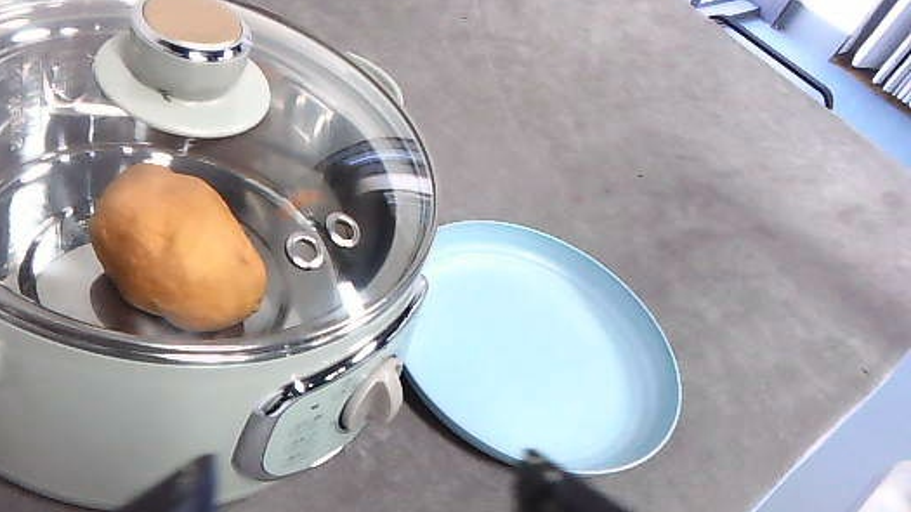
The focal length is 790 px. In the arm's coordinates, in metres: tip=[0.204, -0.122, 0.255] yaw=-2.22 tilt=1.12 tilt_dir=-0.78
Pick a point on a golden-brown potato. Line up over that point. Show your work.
Golden-brown potato: pixel (174, 249)
Spot straight below the gripper: below the image
Error right in the image ≈ -0.052 m
Error up in the image ≈ 0.201 m
Image right, in the arm's axes = (cos(yaw), sin(yaw)) = (cos(-2.22), sin(-2.22)) = (-0.605, -0.797)
Image up, in the arm's axes = (-sin(yaw), cos(yaw)) = (0.797, -0.605)
Move = error right · image right + error up · image up = -0.052 · (-0.605, -0.797) + 0.201 · (0.797, -0.605) = (0.192, -0.080) m
Target = tip + move = (0.204, -0.122) + (0.192, -0.080) = (0.396, -0.202) m
Distance to move = √(0.192² + (-0.080)²) = 0.208 m
Lined up to begin with (within 0.02 m)? 0.208 ≥ 0.02, so no
